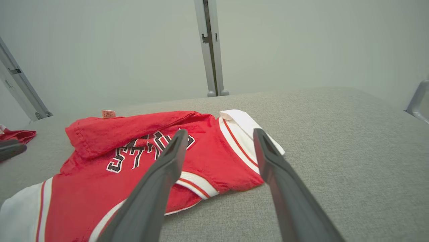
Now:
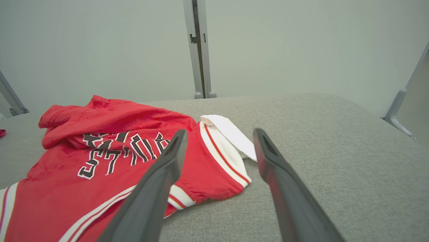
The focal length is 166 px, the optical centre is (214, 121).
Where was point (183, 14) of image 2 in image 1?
[195, 15]
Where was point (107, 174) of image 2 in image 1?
[133, 168]
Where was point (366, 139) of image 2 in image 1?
[387, 130]
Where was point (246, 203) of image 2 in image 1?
[267, 194]
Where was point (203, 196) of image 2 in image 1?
[226, 187]
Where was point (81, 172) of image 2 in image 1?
[109, 167]
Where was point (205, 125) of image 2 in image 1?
[224, 120]
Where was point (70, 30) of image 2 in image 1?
[89, 36]
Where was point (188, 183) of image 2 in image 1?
[210, 174]
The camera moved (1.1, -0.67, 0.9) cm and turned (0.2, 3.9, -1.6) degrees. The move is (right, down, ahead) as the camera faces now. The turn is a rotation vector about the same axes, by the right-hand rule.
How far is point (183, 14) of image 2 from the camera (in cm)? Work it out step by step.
Match in image 1: (195, 15)
Lens distortion: small
Corrected for the turn = (195, 15) rotated by (-0.2, -3.9, 1.6) degrees = (186, 14)
Shift in x = 186 - 183 = 3 px, too small to triangulate
Depth by eye: about 66.1 cm
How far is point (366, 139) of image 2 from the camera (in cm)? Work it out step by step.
Match in image 1: (387, 130)
Lens distortion: too large to triangulate
Depth by eye: about 28.4 cm
